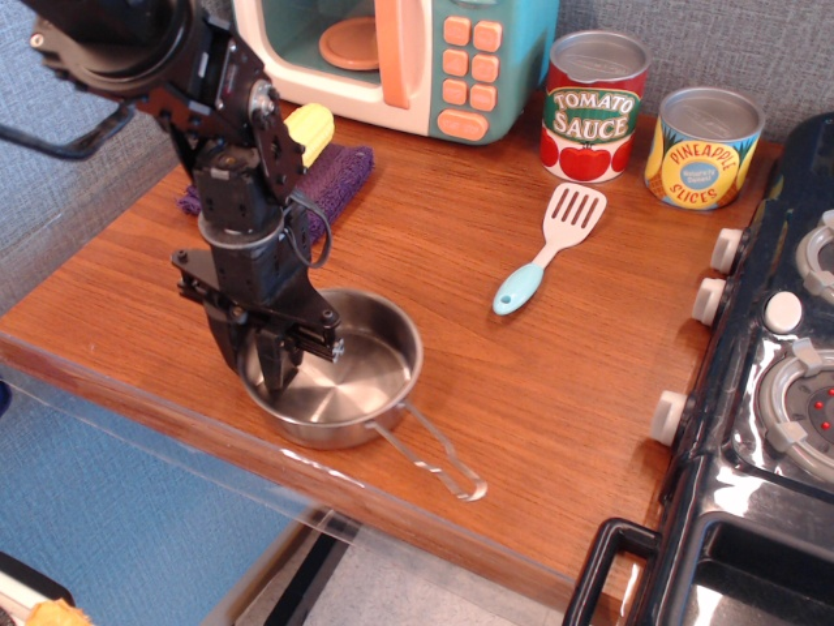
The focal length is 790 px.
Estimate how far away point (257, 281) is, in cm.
38.5
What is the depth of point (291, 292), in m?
0.404
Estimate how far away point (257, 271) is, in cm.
38.1
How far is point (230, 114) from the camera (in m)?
0.297
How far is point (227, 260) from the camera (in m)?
0.385
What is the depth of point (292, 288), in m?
0.406
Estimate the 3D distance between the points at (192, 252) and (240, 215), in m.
0.077
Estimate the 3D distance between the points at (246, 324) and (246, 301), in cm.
2.9
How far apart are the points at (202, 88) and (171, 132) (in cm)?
6.1
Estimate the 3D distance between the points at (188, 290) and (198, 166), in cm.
10.3
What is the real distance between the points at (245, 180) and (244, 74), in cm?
5.6
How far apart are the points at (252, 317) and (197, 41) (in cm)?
19.0
